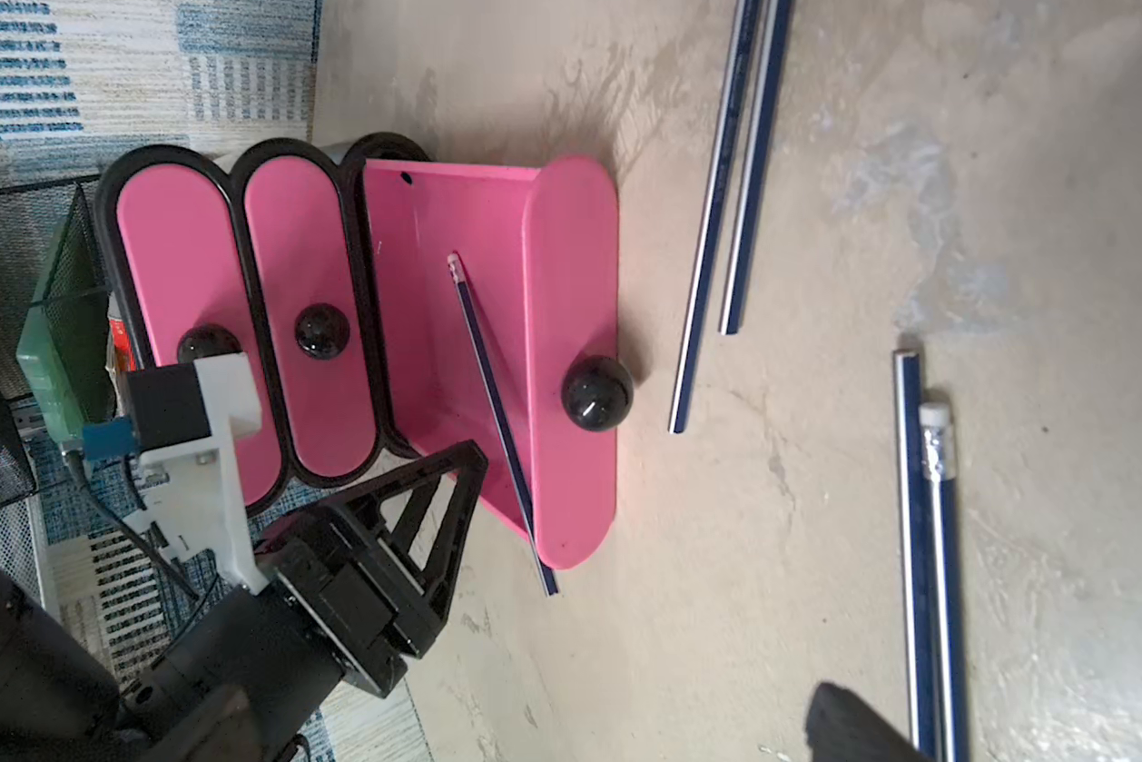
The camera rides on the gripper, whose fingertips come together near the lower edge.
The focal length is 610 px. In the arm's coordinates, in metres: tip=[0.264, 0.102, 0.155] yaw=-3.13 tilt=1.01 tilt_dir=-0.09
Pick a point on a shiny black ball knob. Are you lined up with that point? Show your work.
Shiny black ball knob: pixel (598, 383)
Going straight down, the gripper lands at: (980, 472)
Offset right in the picture ≈ -0.126 m
Offset up in the picture ≈ -0.012 m (as if seen from straight overhead; perspective puts the point's pixel above the landing spot)
Picture right, in the arm's axes = (cos(yaw), sin(yaw)) = (cos(-3.13), sin(-3.13)) = (-1.000, -0.012)
Picture up, in the arm's axes = (-sin(yaw), cos(yaw)) = (0.012, -1.000)
Move = offset right × picture right + offset up × picture up = -0.126 × (-1.000, -0.012) + (-0.012) × (0.012, -1.000) = (0.126, 0.014) m
Goal = tip + move = (0.264, 0.102) + (0.126, 0.014) = (0.390, 0.116) m
Length of the move = √(0.126² + 0.014²) = 0.127 m
Lined up (within 0.02 m)? 0.127 ≥ 0.02, so no
